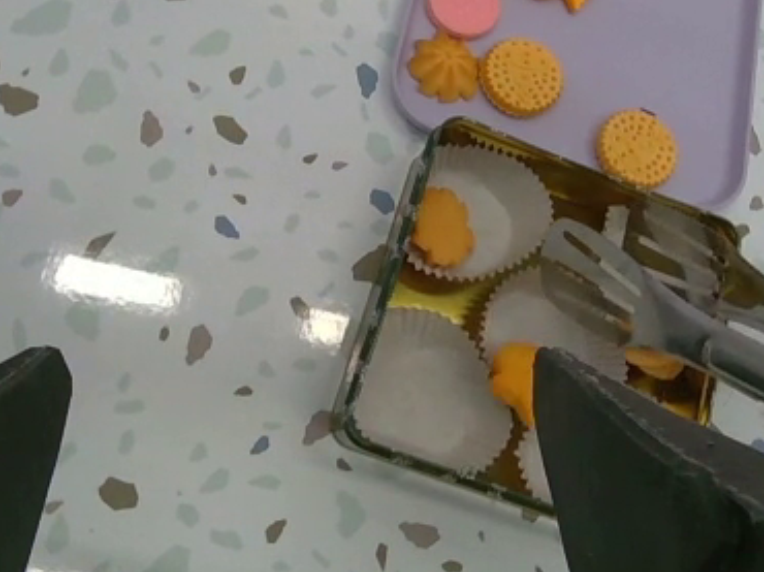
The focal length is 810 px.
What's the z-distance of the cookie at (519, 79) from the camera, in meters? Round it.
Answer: That's 0.47 m.
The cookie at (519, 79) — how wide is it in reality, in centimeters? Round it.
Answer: I'd estimate 5 cm.
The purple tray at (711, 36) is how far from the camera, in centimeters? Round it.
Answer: I'd estimate 51 cm.
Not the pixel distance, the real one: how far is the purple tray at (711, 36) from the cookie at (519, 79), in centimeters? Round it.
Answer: It comes to 14 cm.
